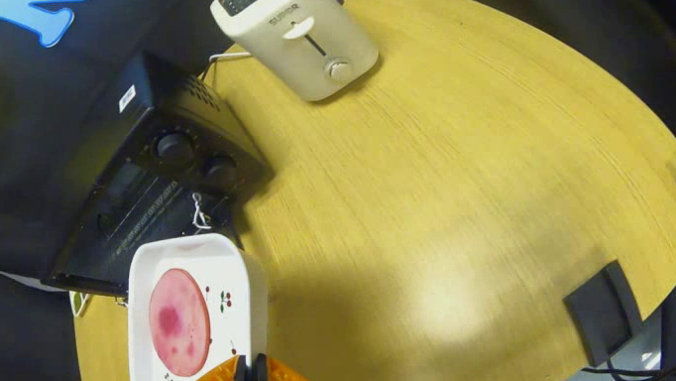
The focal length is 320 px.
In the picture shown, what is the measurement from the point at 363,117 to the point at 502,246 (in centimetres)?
22.1

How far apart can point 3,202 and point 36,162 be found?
7.77 inches

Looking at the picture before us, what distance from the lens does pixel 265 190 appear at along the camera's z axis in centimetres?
39.1

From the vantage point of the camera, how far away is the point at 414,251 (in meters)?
0.263

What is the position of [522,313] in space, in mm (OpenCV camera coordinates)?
(147, 95, 193)

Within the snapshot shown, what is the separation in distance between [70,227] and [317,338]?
0.301m

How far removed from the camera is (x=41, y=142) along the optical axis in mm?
503

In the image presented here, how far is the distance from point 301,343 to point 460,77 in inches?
14.10

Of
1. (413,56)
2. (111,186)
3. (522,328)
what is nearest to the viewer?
(522,328)

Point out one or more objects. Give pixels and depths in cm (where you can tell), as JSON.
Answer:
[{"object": "cream pop-up toaster", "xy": [301, 34], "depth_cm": 28.0}, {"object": "black toaster oven", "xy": [160, 184]}, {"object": "white square plate", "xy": [238, 282]}, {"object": "round pale wooden table", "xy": [491, 163], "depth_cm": 26.5}]

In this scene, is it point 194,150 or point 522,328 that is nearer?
point 522,328

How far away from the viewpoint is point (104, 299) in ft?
1.723

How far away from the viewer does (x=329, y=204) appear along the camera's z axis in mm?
331

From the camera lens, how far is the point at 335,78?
1.142ft

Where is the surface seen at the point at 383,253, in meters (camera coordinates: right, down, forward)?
(0.041, 0.062, 0.277)

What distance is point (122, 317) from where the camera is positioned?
453 millimetres

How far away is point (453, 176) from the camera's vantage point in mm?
278

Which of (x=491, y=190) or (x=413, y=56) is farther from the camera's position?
(x=413, y=56)
